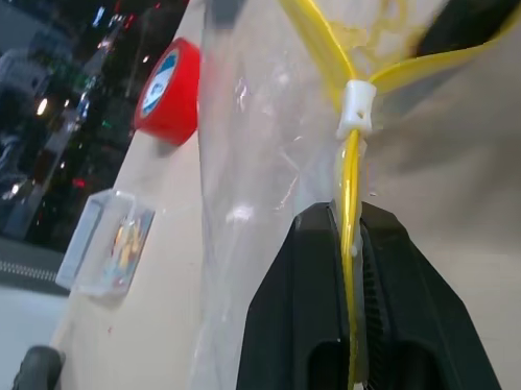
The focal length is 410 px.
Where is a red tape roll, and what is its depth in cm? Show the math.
Position in the image: (166, 114)
Opposite edges: (158, 137), (194, 46)
Size in pixels = sqrt((194 - 158)^2 + (137 - 46)^2) = 98 px
Actual size ≈ 9.9 cm
Distance = focal length * actual size / size in pixels = 410 * 9.9 / 98 = 41.4 cm
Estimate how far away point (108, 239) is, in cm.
45.8
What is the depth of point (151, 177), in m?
0.459
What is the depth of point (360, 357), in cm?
7.1
